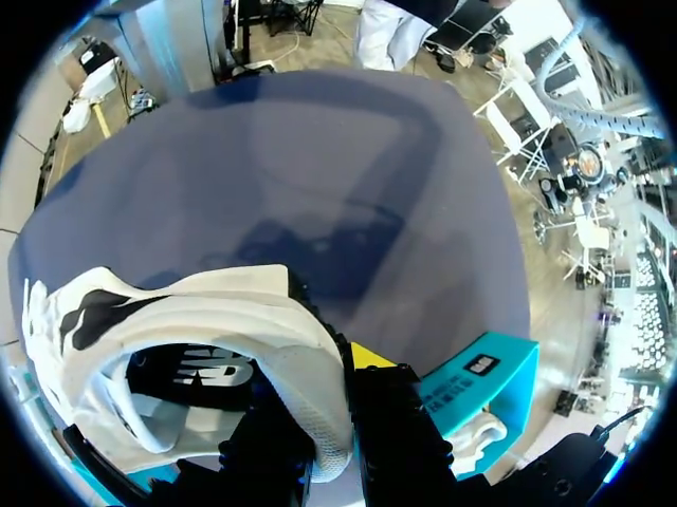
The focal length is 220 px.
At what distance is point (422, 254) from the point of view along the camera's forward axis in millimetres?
360

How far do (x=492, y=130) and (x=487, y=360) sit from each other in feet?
7.968

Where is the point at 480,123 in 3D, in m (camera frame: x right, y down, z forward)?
(1.438, -1.359, 1.585)

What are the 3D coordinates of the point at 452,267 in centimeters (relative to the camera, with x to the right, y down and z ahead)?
(21.4, 1.7, 37.7)

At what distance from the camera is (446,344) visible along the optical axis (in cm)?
36.6

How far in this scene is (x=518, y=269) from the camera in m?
0.447

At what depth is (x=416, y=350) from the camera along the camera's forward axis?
0.347m

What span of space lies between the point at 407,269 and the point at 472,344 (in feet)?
0.768

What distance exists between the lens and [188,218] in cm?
26.8

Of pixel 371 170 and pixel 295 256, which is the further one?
pixel 371 170

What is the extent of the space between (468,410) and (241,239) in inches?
15.99

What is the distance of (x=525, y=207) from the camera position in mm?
1685

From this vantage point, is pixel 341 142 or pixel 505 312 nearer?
pixel 341 142

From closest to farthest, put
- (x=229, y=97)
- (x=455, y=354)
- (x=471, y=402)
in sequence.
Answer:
(x=471, y=402)
(x=229, y=97)
(x=455, y=354)

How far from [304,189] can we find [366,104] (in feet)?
0.750

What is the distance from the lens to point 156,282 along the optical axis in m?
0.248

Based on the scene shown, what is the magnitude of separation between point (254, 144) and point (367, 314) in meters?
0.316

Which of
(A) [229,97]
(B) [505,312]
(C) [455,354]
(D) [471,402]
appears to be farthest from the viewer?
(B) [505,312]

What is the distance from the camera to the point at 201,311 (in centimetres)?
7.7

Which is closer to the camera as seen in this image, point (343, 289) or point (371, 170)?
point (343, 289)

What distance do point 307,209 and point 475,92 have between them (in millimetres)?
2861

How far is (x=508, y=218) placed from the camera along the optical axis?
446 mm

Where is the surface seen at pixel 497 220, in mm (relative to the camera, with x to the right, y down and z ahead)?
(385, -92, 430)
